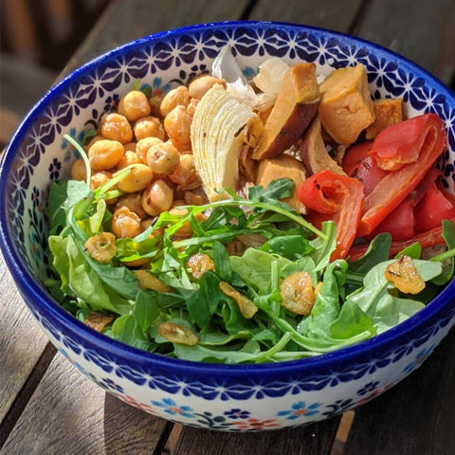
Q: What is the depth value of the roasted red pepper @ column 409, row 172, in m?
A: 0.436
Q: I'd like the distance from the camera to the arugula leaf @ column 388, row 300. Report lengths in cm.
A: 39.6
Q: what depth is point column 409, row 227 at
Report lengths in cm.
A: 43.3
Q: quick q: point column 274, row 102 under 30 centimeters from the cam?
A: no
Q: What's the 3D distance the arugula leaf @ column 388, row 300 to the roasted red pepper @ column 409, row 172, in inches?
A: 2.4
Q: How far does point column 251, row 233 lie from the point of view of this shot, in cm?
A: 43.3
